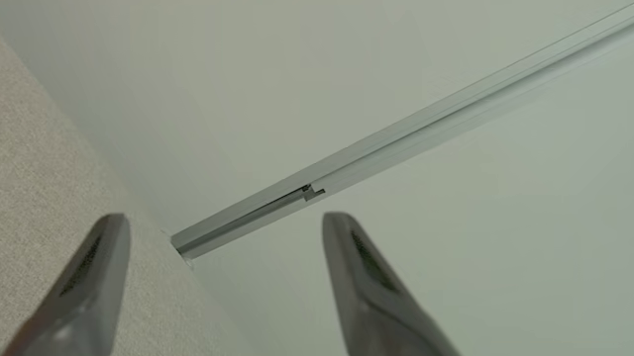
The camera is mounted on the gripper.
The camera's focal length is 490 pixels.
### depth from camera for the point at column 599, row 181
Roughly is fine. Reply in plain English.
Around 86 centimeters.

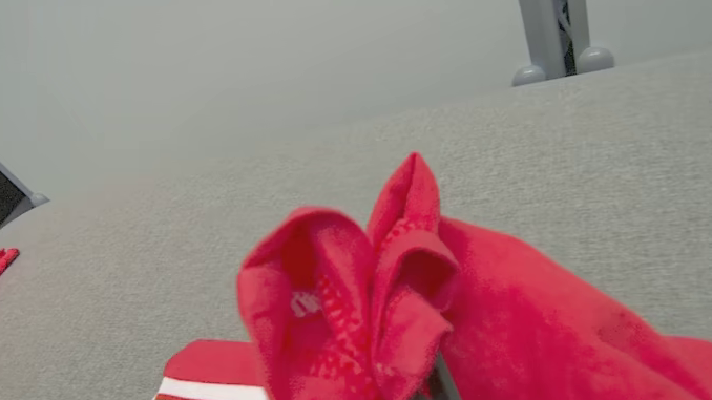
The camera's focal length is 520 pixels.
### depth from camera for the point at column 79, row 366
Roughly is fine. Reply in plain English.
Around 30 centimeters.

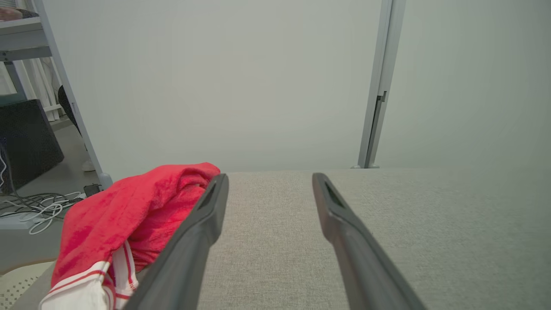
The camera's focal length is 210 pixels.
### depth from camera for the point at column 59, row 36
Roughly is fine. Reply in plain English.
Around 57 centimeters.

